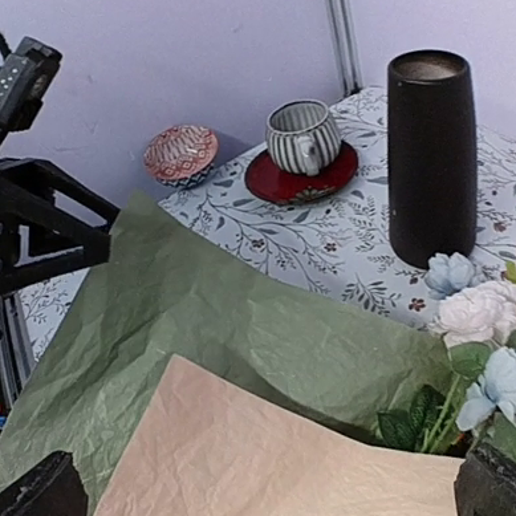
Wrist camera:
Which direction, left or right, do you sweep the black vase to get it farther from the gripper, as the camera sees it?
Right.
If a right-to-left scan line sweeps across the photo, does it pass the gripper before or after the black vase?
After.
